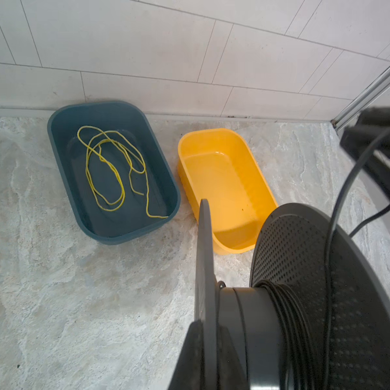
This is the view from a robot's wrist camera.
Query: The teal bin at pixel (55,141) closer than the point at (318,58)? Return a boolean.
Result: true
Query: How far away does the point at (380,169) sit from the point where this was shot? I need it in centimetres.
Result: 12.5 cm
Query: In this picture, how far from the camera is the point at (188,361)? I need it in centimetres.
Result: 6.7 cm
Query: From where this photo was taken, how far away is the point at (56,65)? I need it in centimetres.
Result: 41.1 cm
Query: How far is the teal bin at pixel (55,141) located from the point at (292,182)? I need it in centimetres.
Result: 52.7 cm
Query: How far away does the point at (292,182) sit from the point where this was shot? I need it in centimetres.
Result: 57.0 cm
